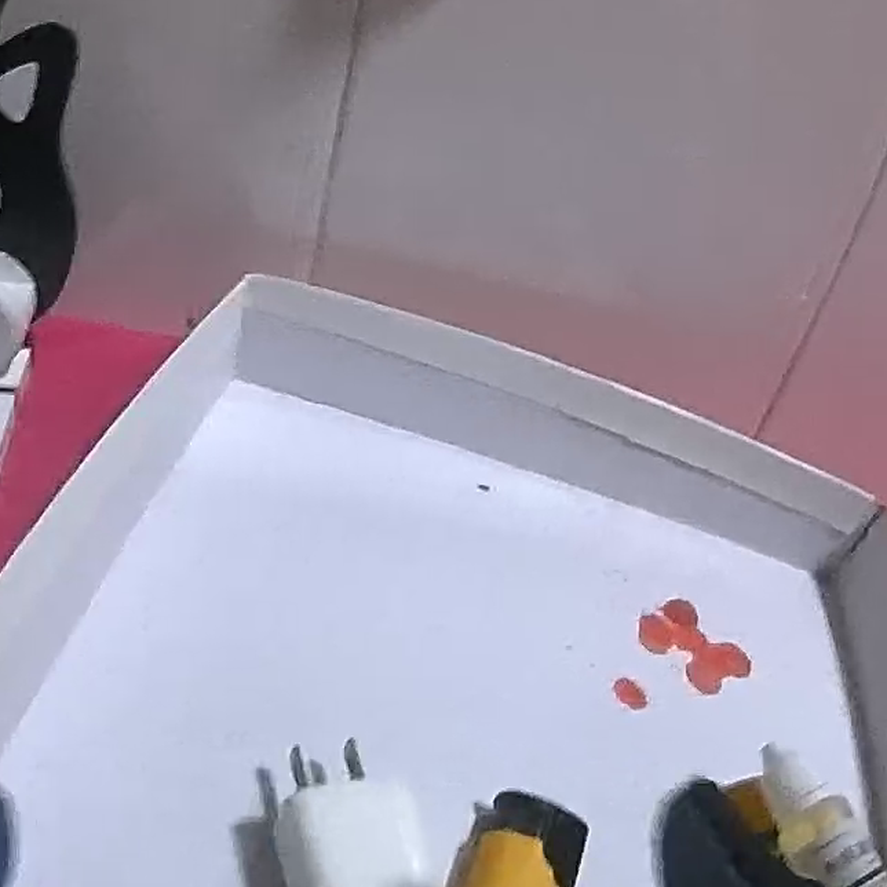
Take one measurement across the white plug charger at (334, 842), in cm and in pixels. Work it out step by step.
Actual size: about 2.9 cm
Edges: (277, 857), (419, 822)
Size in the image = sqrt((419 - 277)^2 + (857 - 822)^2) = 146 px
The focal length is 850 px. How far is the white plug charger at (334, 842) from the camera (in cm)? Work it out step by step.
Depth = focal length * actual size / size in the image = 850 * 2.9 / 146 = 16.9 cm
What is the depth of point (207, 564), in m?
0.233
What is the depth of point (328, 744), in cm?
20.0
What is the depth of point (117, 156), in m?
0.260
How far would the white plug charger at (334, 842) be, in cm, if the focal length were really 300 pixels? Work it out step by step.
Depth = focal length * actual size / size in the image = 300 * 2.9 / 146 = 6.0 cm
